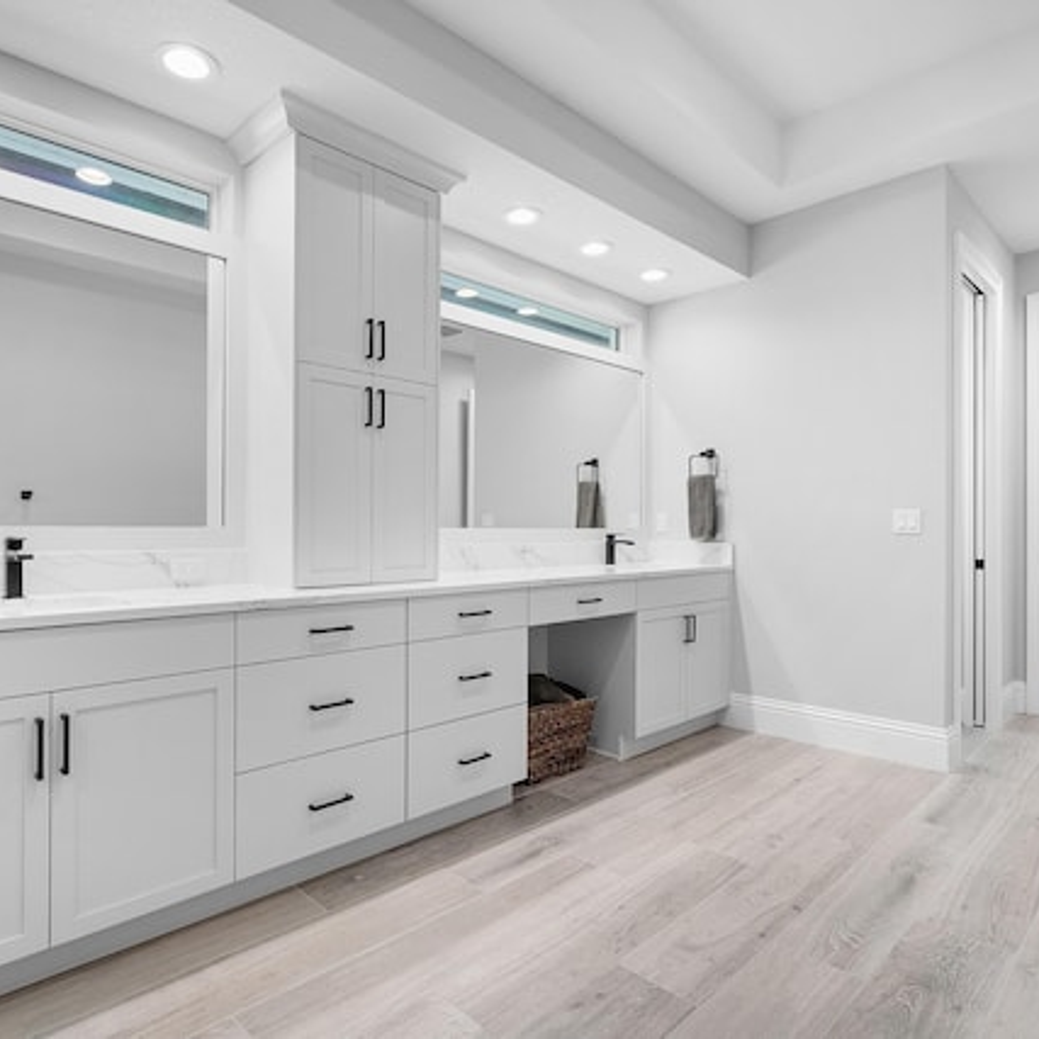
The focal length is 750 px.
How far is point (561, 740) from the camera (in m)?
3.139
